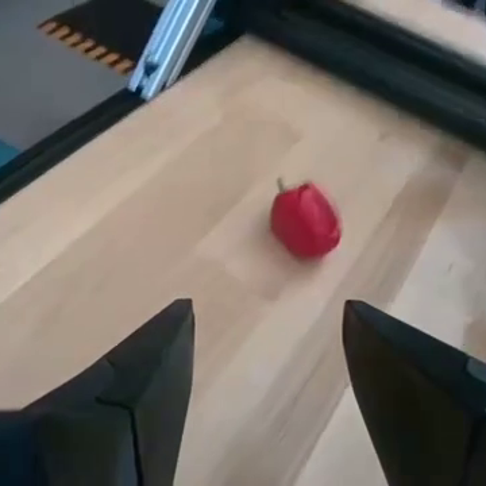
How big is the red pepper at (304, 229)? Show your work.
Physical size ≈ 3.5 cm
Edge pixels: (302, 258), (309, 183)
Size in the image = √((309 − 302)² + (258 − 183)²) = 75 px
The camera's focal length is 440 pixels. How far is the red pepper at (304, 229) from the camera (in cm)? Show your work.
Distance from the camera = focal length × physical size ÷ size in the image = 440 × 3.5 ÷ 75 = 20.5 cm
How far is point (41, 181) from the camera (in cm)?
21.8
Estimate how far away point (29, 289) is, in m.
0.18
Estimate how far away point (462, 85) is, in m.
0.29
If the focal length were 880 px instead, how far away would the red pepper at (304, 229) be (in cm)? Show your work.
Distance from the camera = focal length × physical size ÷ size in the image = 880 × 3.5 ÷ 75 = 41.1 cm
